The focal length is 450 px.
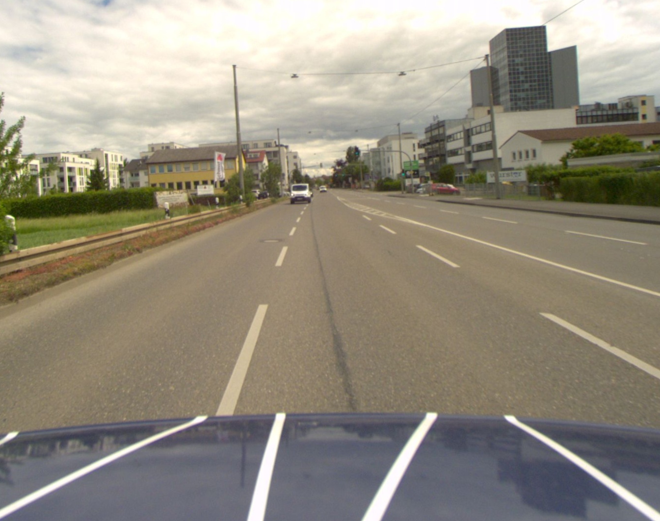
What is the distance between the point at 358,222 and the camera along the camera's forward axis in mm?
20225

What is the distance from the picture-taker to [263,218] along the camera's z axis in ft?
82.1

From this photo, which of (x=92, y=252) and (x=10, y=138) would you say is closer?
(x=10, y=138)

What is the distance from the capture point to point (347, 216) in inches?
943

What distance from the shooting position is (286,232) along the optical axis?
55.6 ft

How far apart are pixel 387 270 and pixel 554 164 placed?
47.7 metres

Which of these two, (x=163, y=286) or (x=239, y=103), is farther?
(x=239, y=103)

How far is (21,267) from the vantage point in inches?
270

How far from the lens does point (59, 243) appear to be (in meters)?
21.1

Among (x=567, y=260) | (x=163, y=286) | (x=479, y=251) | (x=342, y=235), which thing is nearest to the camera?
(x=163, y=286)

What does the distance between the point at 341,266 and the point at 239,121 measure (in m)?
24.0

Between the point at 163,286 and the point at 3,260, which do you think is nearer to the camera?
the point at 3,260

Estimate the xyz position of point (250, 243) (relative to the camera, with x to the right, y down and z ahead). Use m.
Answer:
(-2.52, -0.54, 13.58)

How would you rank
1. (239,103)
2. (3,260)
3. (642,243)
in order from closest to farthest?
(3,260)
(642,243)
(239,103)

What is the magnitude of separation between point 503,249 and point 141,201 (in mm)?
54253

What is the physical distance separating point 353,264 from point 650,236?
8852 millimetres

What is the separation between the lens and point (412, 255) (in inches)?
425

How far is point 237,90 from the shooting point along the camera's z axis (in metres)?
29.9

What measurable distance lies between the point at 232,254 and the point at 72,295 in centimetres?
470

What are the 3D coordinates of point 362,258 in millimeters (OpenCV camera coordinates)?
(660, -94, 10543)

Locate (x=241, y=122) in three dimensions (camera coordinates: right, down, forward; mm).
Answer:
(-6500, -9826, 30389)

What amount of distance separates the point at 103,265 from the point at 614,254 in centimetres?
1065

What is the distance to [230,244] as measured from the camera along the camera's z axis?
13.2 m
